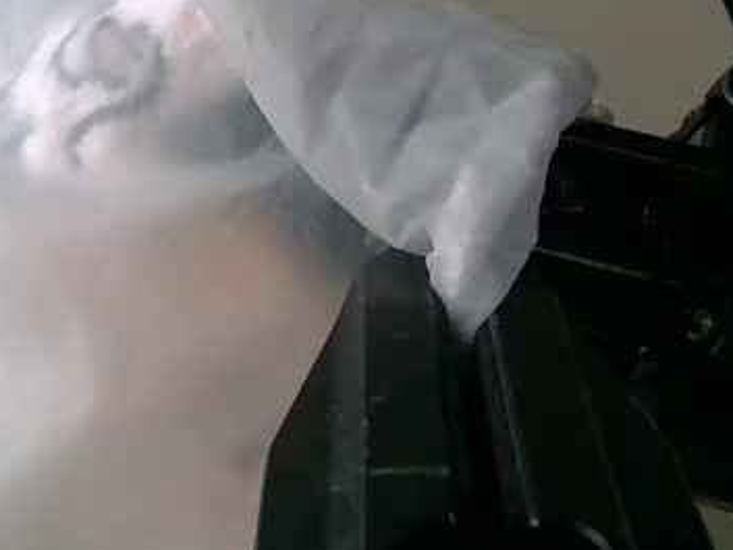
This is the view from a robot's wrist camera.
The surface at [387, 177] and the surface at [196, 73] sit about 4.0 cm from each other.
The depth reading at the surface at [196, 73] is 11.1 cm.
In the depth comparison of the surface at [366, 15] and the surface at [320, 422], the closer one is the surface at [320, 422].
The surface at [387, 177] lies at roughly 8.7 cm from the camera.
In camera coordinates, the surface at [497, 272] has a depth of 7.7 cm.
